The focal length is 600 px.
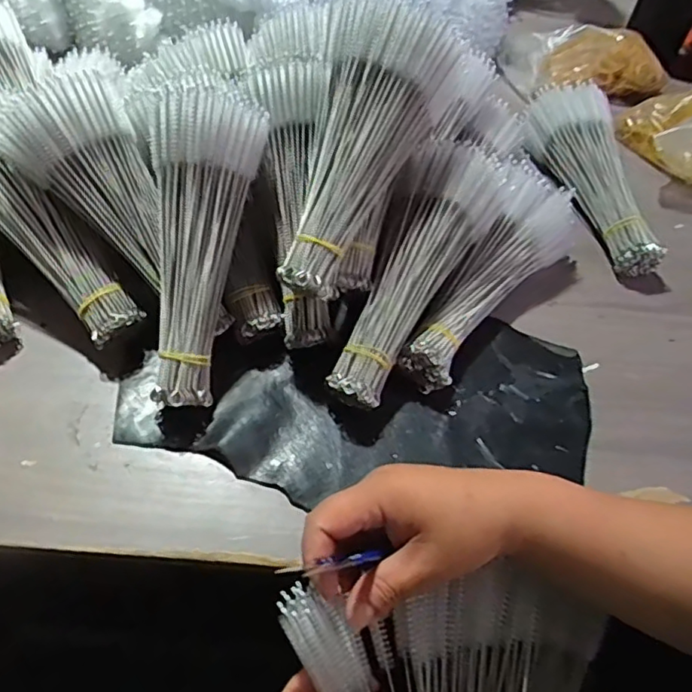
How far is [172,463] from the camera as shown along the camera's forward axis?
0.451 meters

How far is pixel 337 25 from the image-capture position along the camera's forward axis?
18.23 inches

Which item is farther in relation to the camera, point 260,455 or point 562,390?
point 562,390

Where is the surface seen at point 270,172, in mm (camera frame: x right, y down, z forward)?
(-63, -145, 492)

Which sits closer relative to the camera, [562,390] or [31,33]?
[562,390]

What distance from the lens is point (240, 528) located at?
42.8 centimetres

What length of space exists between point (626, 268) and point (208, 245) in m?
0.400

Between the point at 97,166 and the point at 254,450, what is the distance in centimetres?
25.3

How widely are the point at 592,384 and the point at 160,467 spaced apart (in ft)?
1.176

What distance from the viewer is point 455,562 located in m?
0.332

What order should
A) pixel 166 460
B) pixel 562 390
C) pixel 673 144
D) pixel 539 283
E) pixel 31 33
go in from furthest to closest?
pixel 31 33 → pixel 673 144 → pixel 539 283 → pixel 562 390 → pixel 166 460

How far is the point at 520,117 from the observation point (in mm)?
679

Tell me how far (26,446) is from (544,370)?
42.1cm

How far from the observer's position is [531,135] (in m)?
0.676

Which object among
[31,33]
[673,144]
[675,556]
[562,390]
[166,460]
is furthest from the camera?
[31,33]

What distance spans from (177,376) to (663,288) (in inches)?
18.43

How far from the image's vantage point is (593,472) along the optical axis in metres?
0.478

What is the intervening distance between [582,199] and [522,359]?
0.213 meters

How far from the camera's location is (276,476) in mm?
452

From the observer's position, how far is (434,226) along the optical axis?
0.491 meters

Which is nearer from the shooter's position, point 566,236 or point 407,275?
point 407,275

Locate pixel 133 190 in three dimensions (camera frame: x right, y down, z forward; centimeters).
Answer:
(-17.1, -12.5, 47.2)

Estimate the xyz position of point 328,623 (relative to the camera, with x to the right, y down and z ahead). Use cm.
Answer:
(-1.0, 15.4, 34.0)
